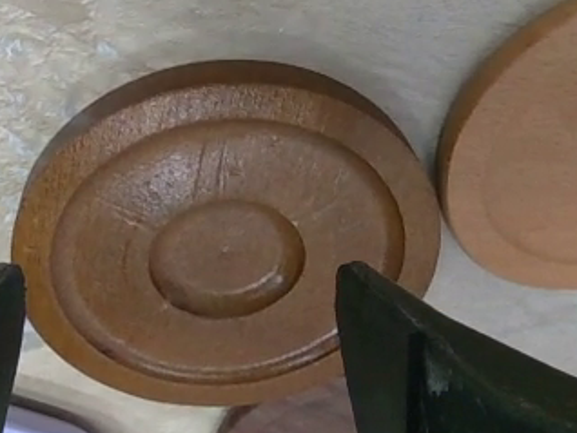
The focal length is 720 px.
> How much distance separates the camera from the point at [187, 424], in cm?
24.0 cm
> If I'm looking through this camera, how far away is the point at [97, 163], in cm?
16.1 cm
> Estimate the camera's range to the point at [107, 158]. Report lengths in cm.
16.1 cm
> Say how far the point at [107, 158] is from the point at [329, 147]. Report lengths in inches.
2.0 in
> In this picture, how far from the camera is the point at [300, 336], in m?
0.207 m
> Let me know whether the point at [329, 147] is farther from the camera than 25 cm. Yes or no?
No
